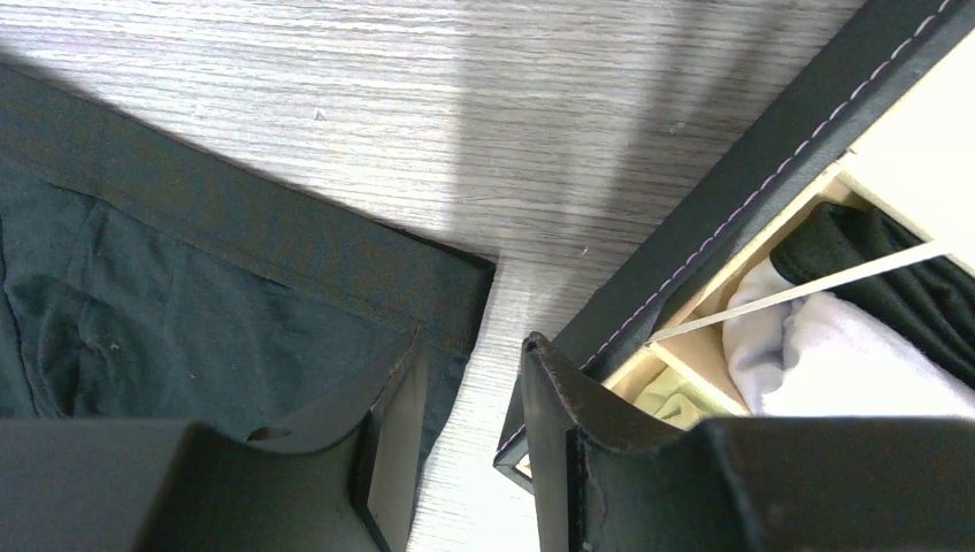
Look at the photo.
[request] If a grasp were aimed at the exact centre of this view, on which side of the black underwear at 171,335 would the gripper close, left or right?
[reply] Right
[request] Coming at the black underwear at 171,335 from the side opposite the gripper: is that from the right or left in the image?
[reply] Left
